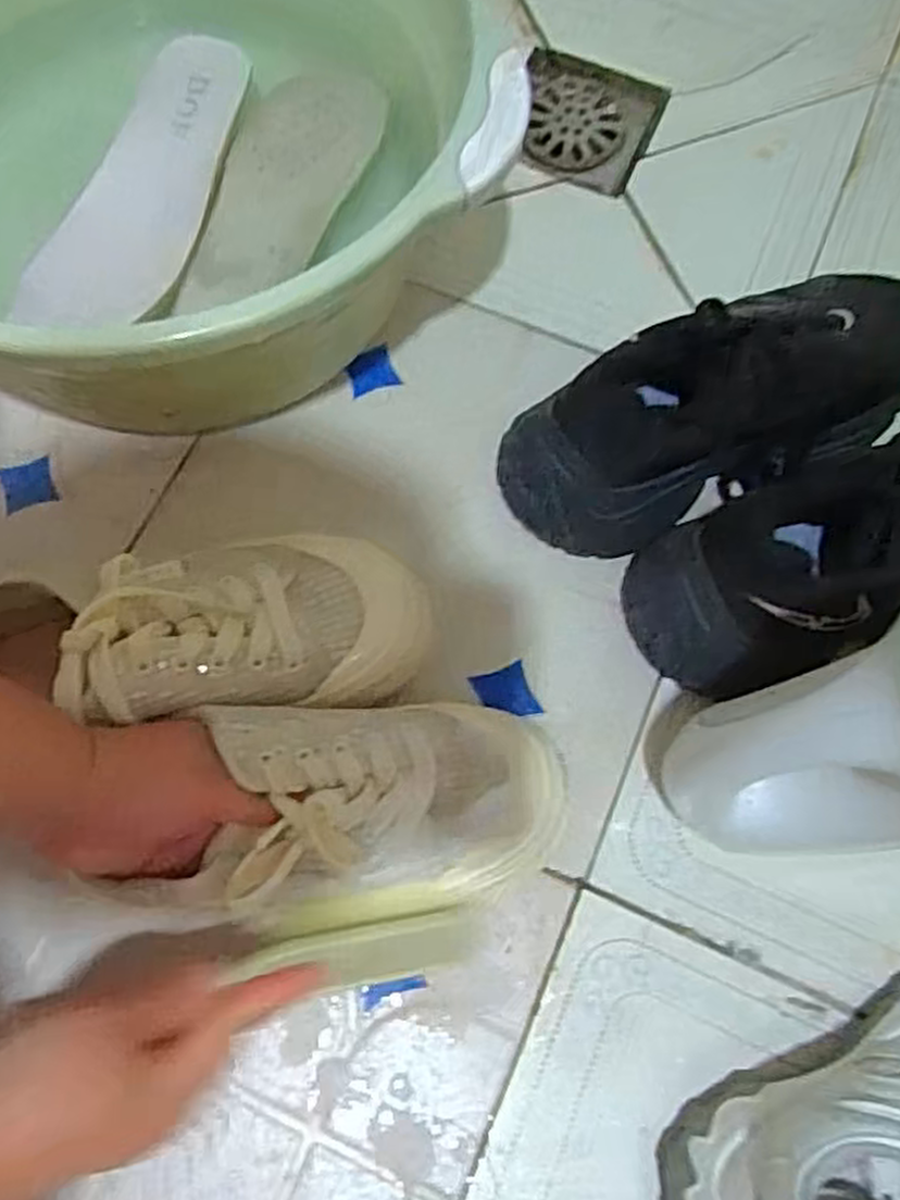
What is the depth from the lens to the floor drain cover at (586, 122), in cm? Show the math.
Opposite edges: (527, 58), (666, 108)
Actual size across the view ≈ 10.6 cm
Size in pixels = √((666 - 527)² + (108 - 58)²) = 148 px
Focal length ≈ 850 px
Distance = focal length × actual size / size in pixels = 850 × 10.6 / 148 = 60.9 cm
